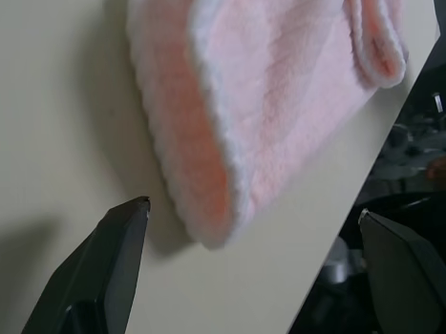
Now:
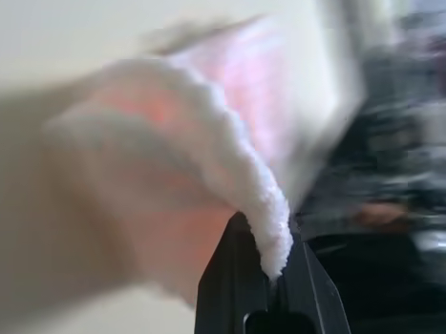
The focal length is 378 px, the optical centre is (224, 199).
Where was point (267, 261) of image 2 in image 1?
moved
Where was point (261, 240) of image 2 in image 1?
moved
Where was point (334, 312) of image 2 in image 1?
on the gripper
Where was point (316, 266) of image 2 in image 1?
on the gripper
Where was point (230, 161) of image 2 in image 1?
moved
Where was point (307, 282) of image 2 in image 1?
on the gripper
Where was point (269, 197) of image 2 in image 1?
moved
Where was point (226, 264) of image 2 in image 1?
on the gripper
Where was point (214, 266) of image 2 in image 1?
on the gripper
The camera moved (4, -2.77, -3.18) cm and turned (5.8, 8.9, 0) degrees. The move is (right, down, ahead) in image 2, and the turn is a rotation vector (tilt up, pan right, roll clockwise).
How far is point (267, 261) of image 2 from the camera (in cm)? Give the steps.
In image 1: it moved, so can't triangulate
Estimated depth ≈ 9.3 cm
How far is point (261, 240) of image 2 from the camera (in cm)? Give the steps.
In image 1: it moved, so can't triangulate
Estimated depth ≈ 9.6 cm
